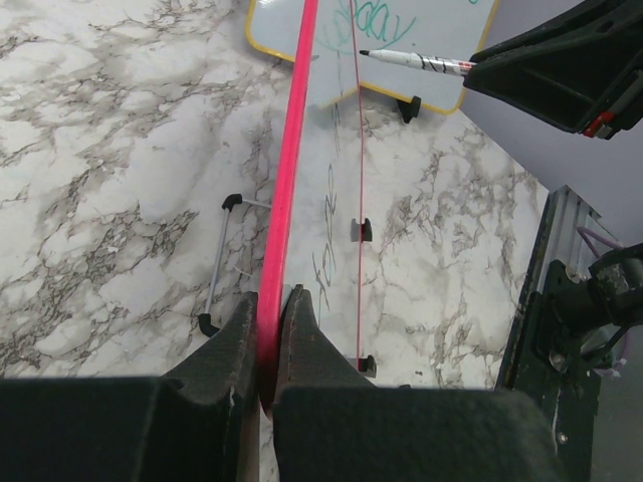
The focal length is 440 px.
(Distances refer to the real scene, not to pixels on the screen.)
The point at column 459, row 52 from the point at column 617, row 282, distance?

approx. 38.6 centimetres

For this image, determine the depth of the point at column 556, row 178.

approx. 84.0 centimetres

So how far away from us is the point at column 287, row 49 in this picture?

approx. 58.7 centimetres

